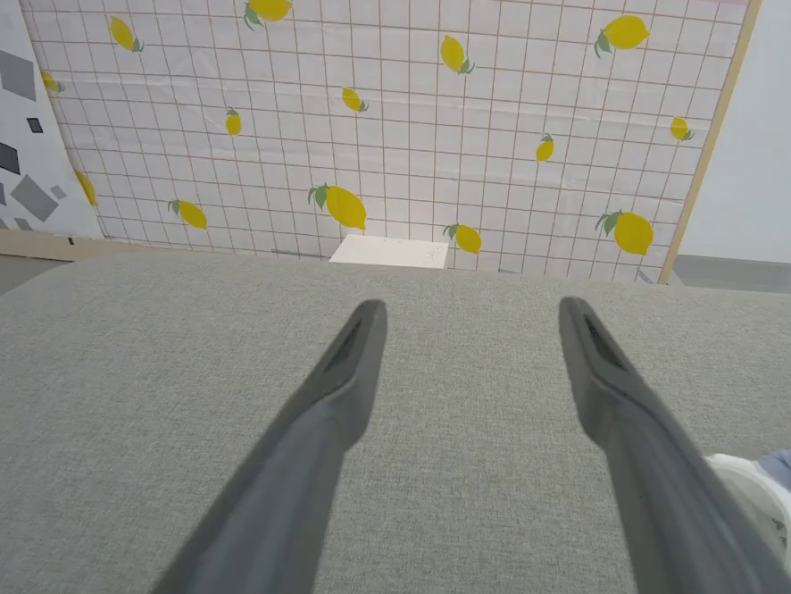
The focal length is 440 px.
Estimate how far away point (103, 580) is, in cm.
16.6
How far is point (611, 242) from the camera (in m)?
0.838
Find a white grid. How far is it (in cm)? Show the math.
Position in the image: (431, 155)
Edges: (60, 93), (703, 141)
Size in the image = sqrt((703 - 60)^2 + (141 - 93)^2) = 645 px
True size ≈ 113.0 cm
Distance = focal length * true size / size in the image = 440 * 113.0 / 645 = 77.1 cm
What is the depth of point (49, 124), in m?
0.795
